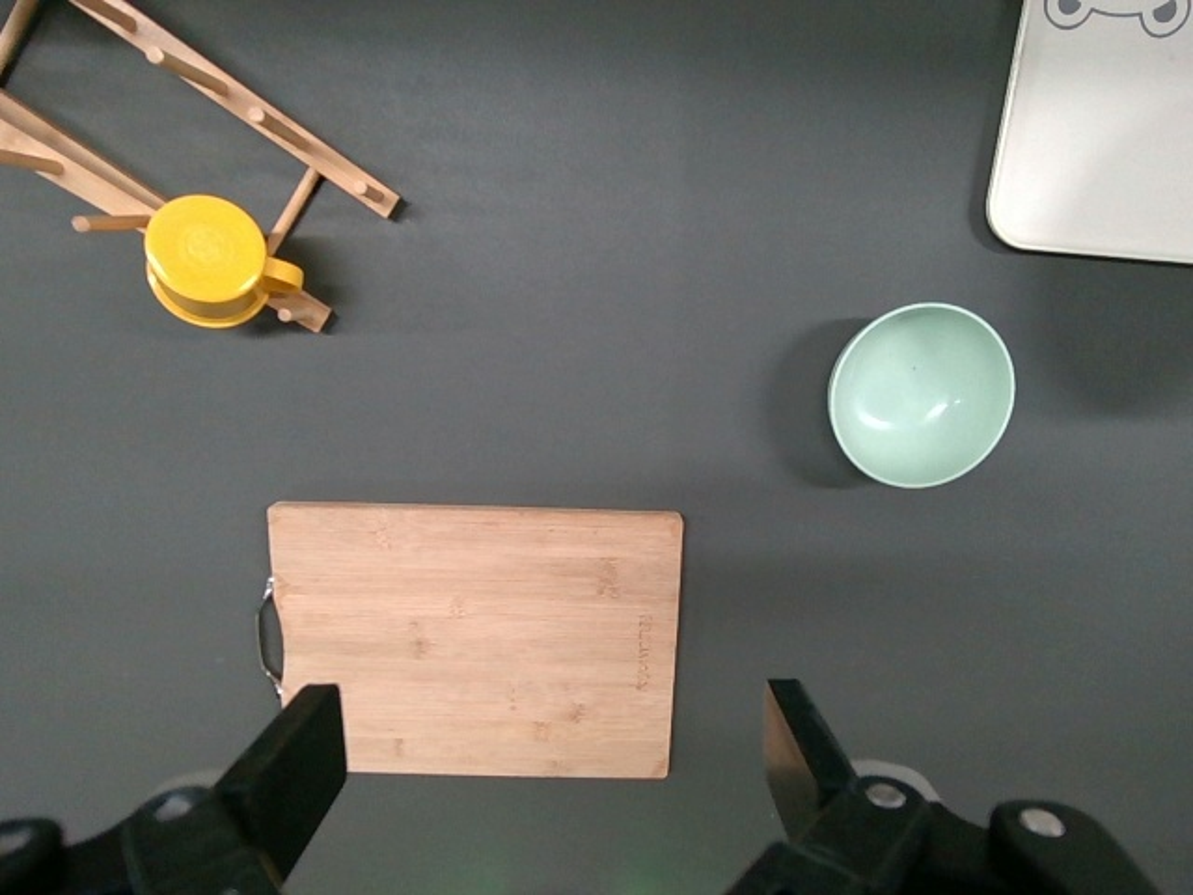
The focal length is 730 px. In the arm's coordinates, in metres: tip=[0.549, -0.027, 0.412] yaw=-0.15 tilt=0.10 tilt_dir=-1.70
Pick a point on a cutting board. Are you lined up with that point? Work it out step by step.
Cutting board: pixel (491, 638)
Going straight down, the gripper lands at: (588, 436)
Gap right in the picture ~ -0.084 m
Gap up in the picture ~ -0.165 m
Picture right, in the arm's axes = (cos(yaw), sin(yaw)) = (cos(-0.15), sin(-0.15)) = (0.989, -0.149)
Picture up, in the arm's axes = (-sin(yaw), cos(yaw)) = (0.149, 0.989)
Move = gap right * picture right + gap up * picture up = -0.084 * (0.989, -0.149) + (-0.165) * (0.149, 0.989) = (-0.108, -0.151) m
New position = tip + move = (0.549, -0.027) + (-0.108, -0.151) = (0.441, -0.178) m
Distance to move = sqrt((-0.108)**2 + (-0.151)**2) = 0.186 m
Lined up (within 0.02 m)? 0.186 >= 0.02, so no
